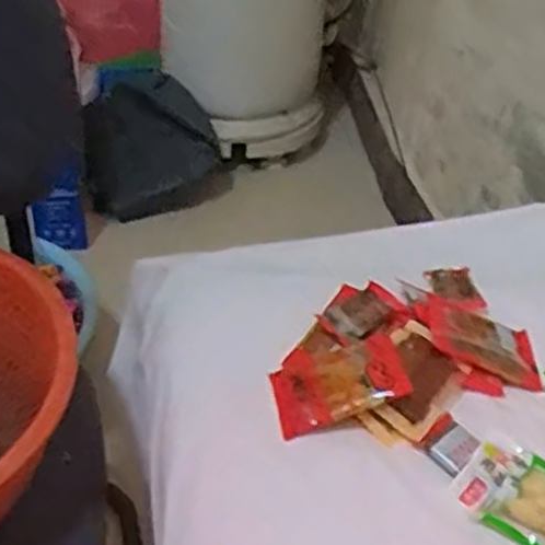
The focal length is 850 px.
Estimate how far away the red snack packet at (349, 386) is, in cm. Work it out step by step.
Endpoints: (275, 401), (401, 361)
Real size ~ 10.8 cm
Size in pixels = sqrt((401 - 275)**2 + (401 - 361)**2) = 132 px
Depth = focal length * real size / size in pixels = 850 * 10.8 / 132 = 69.5 cm
